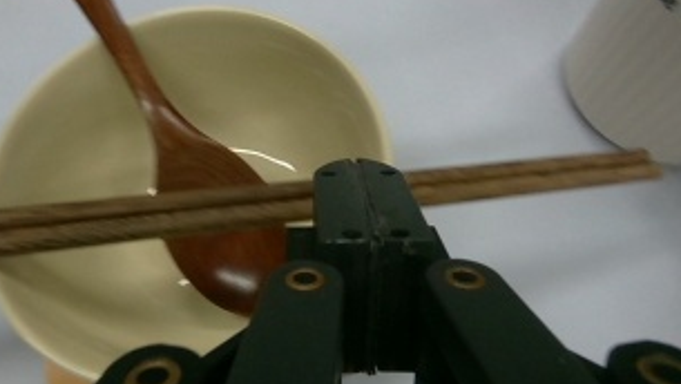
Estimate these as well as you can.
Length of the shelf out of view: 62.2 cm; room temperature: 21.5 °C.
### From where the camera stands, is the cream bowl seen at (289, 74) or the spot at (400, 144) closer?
The cream bowl seen at (289, 74), by the look of it.

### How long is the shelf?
The shelf is 62.2 cm long.

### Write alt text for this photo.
A dark robot gripper in front of a cream bowl with a wooden spoon in it and chopsticks across it.

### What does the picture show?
It shows a black gripper over a pale surface, near a cream bowl holding a wooden spoon with a pair of chopsticks lying across it, and a whitish object at the upper right.

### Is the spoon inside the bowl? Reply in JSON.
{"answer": "yes"}

